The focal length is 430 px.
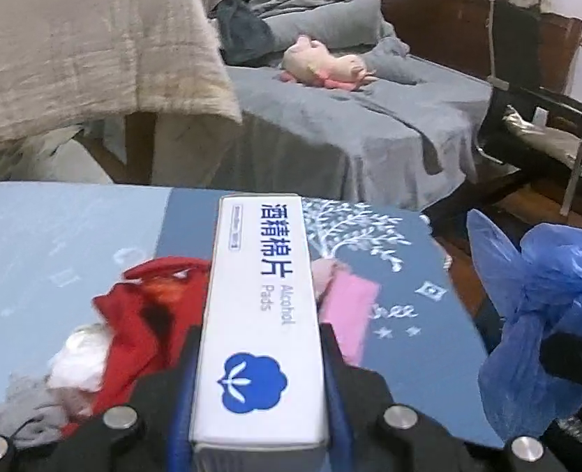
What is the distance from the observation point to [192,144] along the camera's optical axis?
30.00 inches

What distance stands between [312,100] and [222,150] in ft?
1.443

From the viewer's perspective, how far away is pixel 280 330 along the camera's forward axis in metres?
0.111

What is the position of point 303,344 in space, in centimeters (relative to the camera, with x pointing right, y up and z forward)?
(0.3, -2.8, 10.7)

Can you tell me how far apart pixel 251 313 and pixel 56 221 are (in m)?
0.394

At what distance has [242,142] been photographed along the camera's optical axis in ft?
3.870

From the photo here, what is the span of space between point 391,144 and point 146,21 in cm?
66.6

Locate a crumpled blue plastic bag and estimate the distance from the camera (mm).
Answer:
[548,308], 166 mm

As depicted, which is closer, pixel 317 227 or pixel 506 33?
pixel 317 227

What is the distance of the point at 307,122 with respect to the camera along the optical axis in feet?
3.367

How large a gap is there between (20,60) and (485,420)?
2.343 feet

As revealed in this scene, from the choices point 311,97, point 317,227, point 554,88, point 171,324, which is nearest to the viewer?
point 171,324

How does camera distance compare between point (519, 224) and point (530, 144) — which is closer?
point (530, 144)

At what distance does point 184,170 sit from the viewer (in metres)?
0.789

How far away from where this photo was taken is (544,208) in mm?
2010

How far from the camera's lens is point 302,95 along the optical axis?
3.832ft

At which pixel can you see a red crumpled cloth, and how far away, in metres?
[146, 322], 0.235 metres

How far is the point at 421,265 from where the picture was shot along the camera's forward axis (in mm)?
443

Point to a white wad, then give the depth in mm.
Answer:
[80,367], 228 mm

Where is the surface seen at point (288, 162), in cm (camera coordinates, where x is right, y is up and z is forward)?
(-0.5, 18.2, 105.0)
